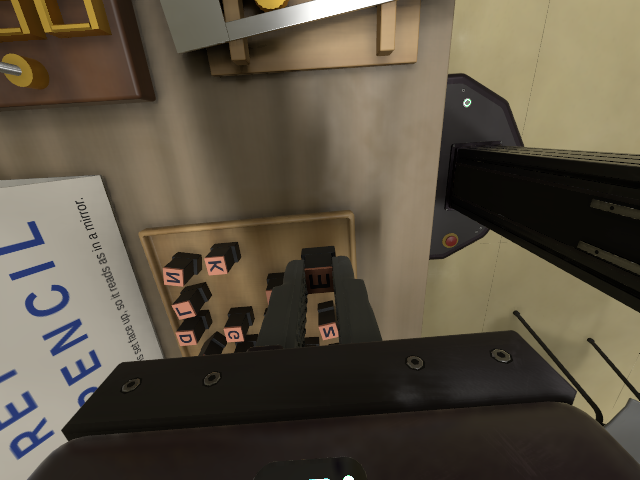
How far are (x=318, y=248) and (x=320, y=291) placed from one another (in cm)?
3.2

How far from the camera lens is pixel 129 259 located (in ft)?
0.832

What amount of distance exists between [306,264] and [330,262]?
0.046ft

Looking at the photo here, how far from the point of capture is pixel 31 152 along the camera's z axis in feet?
0.720

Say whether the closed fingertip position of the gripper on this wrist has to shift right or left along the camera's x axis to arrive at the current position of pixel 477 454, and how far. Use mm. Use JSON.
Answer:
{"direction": "right", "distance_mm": 27}

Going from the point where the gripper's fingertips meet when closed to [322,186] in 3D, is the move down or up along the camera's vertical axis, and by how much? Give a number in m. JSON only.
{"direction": "up", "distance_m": 0.066}

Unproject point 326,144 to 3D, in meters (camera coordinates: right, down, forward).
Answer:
(0.005, -0.078, 0.219)

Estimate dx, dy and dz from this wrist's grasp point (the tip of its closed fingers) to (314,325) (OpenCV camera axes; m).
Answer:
(-0.005, 0.069, 0.116)

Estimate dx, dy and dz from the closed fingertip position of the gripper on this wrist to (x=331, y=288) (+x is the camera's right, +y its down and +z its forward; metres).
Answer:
(0.007, 0.008, -0.009)

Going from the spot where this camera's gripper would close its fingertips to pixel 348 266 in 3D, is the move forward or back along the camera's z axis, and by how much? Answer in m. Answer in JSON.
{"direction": "back", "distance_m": 0.019}

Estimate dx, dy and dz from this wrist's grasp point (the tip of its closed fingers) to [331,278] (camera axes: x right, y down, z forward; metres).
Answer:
(0.007, 0.002, -0.011)

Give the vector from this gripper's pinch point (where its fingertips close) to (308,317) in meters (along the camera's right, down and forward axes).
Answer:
(-0.012, 0.060, 0.113)

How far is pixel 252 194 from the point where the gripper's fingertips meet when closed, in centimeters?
10.9

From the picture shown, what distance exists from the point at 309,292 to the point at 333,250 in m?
0.032

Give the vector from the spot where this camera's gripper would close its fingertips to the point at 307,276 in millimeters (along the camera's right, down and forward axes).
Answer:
(-7, 1, -12)

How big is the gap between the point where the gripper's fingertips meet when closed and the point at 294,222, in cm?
8.0

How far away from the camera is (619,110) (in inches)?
36.22

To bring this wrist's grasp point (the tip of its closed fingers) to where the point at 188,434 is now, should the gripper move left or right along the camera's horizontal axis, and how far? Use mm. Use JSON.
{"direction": "left", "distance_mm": 26}

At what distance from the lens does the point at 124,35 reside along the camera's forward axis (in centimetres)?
17.2

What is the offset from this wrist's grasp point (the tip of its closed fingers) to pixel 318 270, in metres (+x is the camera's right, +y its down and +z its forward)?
(-0.001, -0.003, -0.013)
